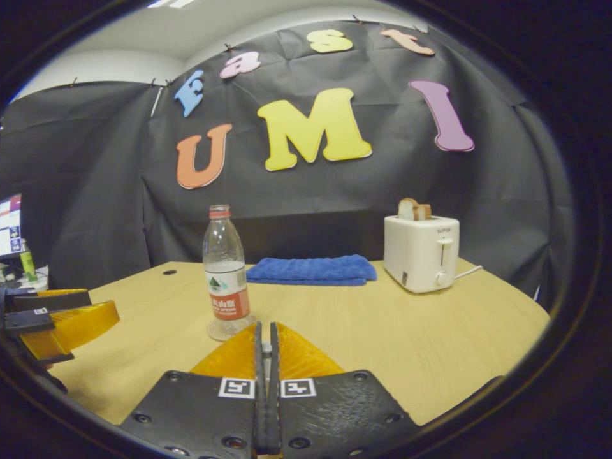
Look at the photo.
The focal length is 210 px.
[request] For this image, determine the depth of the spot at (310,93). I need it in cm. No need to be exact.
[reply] 63 centimeters, roughly.
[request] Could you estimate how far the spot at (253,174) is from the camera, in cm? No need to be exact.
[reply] That's 74 centimeters.
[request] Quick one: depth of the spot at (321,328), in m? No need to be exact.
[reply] Maybe 0.31 meters.
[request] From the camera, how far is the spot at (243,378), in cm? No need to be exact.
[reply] Depth: 7 centimeters.
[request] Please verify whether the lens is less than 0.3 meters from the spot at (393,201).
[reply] No
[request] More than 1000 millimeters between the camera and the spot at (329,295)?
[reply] No
